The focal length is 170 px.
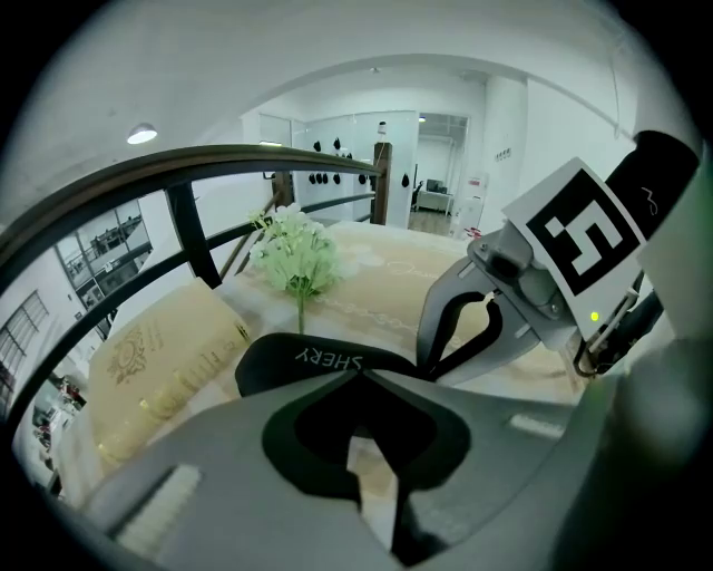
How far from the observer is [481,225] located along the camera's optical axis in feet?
6.006

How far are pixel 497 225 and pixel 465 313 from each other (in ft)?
6.035

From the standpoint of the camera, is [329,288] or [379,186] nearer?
[329,288]

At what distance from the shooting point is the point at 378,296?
26.1cm

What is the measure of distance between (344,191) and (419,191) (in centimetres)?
271.8

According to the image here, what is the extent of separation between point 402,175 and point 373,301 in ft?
11.320

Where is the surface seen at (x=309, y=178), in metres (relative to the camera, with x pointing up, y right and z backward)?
(2.580, -1.148, -3.488)

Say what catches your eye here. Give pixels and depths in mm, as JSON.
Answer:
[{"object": "case", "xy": [308, 360], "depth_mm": 115}]

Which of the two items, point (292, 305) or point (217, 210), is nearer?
point (292, 305)

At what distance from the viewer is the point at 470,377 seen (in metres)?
0.110

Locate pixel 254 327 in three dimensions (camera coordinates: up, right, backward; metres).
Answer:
(-0.052, -0.136, -0.198)

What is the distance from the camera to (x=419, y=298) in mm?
258

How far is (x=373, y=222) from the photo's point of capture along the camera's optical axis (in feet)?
4.855

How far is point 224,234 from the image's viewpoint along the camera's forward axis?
37.2 centimetres

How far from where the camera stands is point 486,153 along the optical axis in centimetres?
169.0

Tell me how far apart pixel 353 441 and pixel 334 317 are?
5.66 inches

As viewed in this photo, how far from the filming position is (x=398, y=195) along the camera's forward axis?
3.047 metres
